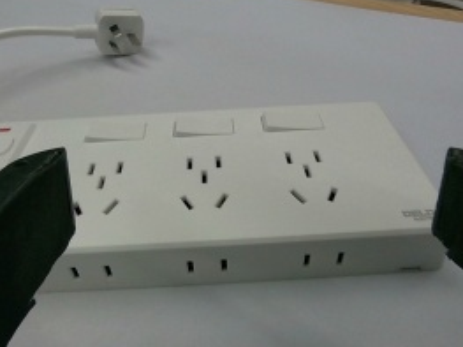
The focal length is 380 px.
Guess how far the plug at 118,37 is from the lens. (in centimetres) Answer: 29.9 centimetres
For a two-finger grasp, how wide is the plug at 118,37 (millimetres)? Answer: 34 millimetres
